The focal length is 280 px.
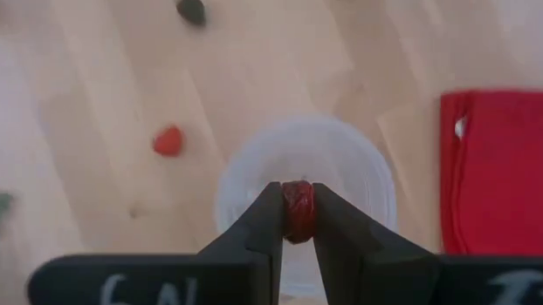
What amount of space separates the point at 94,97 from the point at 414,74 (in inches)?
11.29

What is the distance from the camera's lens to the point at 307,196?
0.09 m

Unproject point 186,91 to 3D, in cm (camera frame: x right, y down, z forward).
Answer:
(-7.6, -5.5, 25.1)

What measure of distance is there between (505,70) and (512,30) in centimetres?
3.7

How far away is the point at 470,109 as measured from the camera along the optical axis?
229 mm

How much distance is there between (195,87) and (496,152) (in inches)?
10.16

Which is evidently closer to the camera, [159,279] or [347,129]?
[159,279]

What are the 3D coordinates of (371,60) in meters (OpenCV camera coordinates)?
(0.090, -0.083, 0.251)

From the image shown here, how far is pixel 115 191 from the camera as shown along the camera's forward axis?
24.8 cm

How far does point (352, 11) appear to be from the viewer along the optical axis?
25.3cm

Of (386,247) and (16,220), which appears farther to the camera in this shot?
(16,220)

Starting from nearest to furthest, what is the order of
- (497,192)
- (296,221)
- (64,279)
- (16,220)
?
(64,279) → (296,221) → (497,192) → (16,220)

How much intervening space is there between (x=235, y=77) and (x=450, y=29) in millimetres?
199

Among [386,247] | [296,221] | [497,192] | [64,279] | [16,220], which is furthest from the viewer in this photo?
[16,220]

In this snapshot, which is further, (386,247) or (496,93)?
(496,93)

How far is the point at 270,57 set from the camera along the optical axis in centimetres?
25.2

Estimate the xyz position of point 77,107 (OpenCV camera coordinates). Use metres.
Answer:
(-0.174, -0.040, 0.251)

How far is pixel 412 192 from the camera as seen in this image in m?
0.25

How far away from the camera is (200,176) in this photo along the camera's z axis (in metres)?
0.25

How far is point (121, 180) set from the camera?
248 mm

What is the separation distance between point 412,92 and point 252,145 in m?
0.15

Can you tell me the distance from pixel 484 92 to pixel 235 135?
211mm

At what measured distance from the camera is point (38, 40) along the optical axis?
10.01 inches
